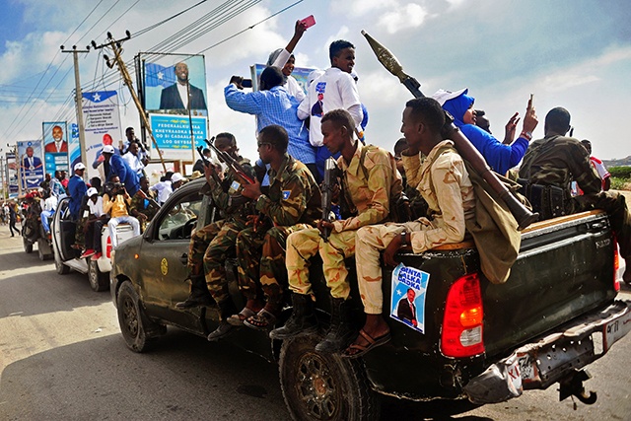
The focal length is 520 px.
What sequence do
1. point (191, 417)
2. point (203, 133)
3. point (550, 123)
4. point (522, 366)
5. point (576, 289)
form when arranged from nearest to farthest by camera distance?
point (522, 366), point (576, 289), point (191, 417), point (550, 123), point (203, 133)

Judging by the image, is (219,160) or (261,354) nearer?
(261,354)

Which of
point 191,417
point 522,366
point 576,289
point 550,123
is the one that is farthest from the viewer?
point 550,123

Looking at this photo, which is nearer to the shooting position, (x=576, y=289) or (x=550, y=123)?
(x=576, y=289)

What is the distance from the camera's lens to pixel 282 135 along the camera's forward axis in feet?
12.3

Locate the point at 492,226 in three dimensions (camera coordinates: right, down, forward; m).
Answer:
(0.86, 0.08, 2.52)

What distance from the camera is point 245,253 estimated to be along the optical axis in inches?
144

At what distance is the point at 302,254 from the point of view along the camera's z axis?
123 inches

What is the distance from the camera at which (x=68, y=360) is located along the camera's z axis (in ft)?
17.4

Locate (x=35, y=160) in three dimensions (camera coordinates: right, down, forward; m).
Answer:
(-27.71, -4.98, 51.25)

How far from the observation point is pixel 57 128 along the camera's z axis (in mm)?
44594

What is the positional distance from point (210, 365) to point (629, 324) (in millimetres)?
3453

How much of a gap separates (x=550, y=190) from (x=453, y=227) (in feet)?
5.26

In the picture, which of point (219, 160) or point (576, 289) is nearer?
point (576, 289)

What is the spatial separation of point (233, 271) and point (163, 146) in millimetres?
27897

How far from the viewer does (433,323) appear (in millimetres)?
2463

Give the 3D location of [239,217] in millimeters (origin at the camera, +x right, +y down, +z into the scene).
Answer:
(-597, 54, 4039)

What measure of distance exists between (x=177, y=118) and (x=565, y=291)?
29.9 meters

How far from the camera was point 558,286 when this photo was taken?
114 inches

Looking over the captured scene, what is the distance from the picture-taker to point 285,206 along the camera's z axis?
3490 millimetres

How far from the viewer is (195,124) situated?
103 feet

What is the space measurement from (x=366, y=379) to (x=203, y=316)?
1.85 metres

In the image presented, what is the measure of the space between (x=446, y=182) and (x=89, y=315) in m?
6.29
